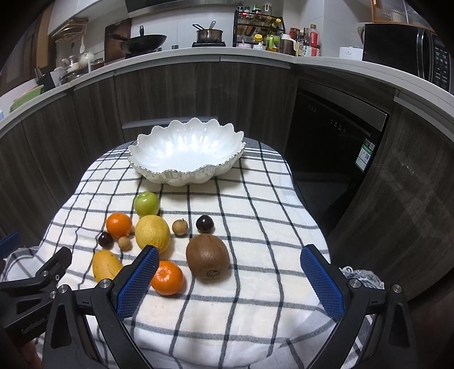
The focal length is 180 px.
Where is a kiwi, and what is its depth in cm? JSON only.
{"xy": [207, 256], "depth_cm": 19.8}
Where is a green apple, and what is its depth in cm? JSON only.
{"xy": [147, 203], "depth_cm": 27.5}
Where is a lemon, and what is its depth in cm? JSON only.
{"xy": [152, 233], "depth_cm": 21.7}
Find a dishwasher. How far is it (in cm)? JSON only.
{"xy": [335, 136], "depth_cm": 48.9}
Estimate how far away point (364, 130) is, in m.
0.339
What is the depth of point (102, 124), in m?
0.816
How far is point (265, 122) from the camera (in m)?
0.903
